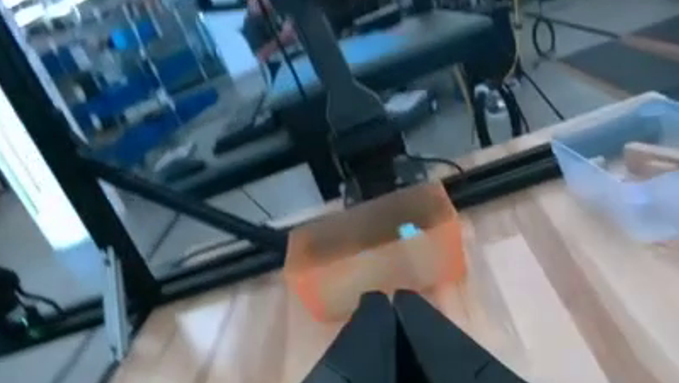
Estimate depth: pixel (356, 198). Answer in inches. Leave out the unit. 27.9
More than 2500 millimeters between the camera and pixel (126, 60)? yes
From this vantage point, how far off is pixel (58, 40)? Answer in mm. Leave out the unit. 3792
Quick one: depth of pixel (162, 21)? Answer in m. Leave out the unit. 3.893
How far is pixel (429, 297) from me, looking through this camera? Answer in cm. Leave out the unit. 55.9
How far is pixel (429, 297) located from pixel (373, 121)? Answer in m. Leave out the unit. 0.223
